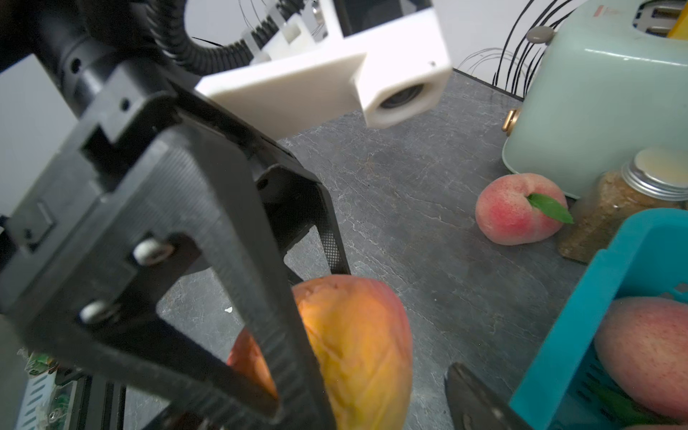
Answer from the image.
How far is the green leaf at column 543, row 202 laterally from where the fingertips are?
[A] 20.5 centimetres to the right [B] 20.5 centimetres to the left
[A]

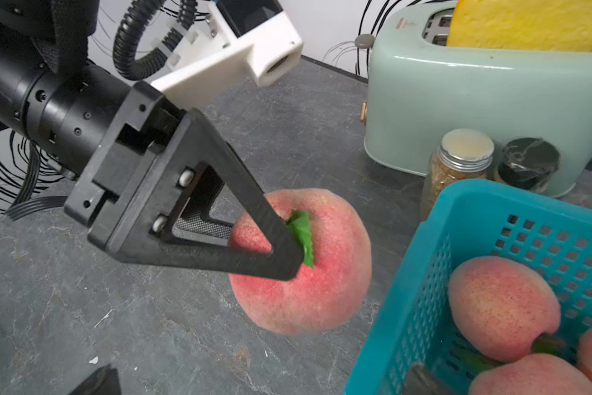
How far is the mint toaster at column 546, row 95 laterally from where the fingertips are?
[A] 24.7 centimetres to the right [B] 24.7 centimetres to the left
[A]

